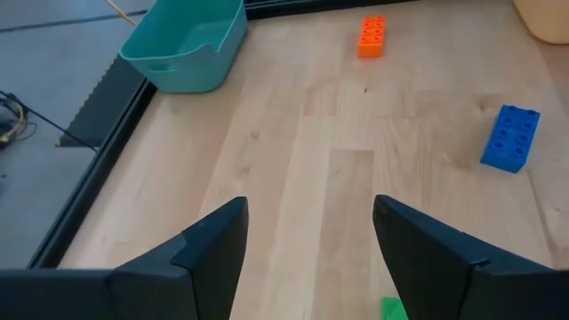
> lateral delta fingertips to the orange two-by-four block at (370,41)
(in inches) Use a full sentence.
I need to move sideways to line up with the orange two-by-four block at (370,41), and the move is 4.0 in right.
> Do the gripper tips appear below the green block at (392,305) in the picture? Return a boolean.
False.
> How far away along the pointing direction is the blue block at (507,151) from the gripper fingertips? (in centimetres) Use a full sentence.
Only counting the approach direction, the blue block at (507,151) is forward of the fingertip plane by 15.4 cm.
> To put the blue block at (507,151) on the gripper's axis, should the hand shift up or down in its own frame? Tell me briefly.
Go down.
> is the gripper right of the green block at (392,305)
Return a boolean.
false
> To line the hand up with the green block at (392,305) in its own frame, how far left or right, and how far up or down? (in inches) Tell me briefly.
Shift 2.6 in right and 4.4 in down.
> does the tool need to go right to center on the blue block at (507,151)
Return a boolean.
true
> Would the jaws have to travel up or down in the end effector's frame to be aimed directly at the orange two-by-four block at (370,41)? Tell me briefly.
It's up.
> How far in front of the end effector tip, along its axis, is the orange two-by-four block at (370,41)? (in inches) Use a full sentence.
The forward distance from the fingertips along the gripper's axis to the orange two-by-four block at (370,41) is 12.7 in.
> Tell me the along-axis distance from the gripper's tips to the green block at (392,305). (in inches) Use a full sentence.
In the pointing direction, the distance still to close between the jaws and the green block at (392,305) is 2.5 in.
